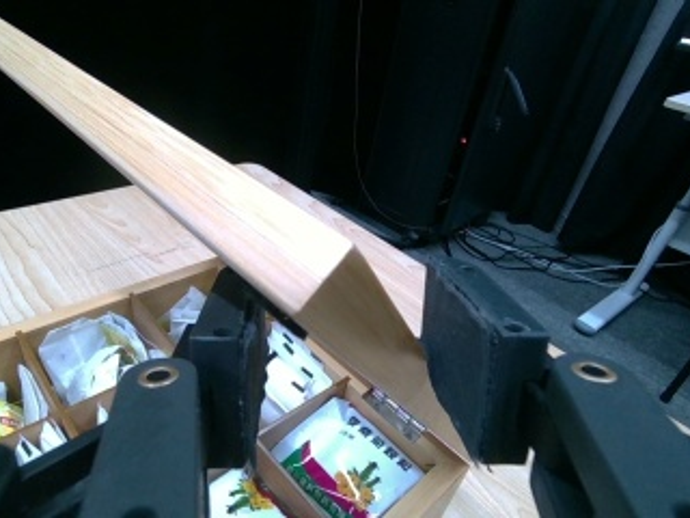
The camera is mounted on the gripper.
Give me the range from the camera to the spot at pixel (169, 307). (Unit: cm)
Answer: Close to 32.9 centimetres.
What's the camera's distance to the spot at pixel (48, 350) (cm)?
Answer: Close to 26.5 centimetres.
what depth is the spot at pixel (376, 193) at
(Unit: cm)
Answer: Close to 183.9 centimetres.
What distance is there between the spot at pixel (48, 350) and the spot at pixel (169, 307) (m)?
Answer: ~0.084 metres
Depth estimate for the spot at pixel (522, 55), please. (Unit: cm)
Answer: The spot at pixel (522, 55) sits about 157.5 centimetres away.
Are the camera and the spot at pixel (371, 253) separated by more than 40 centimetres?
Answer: yes
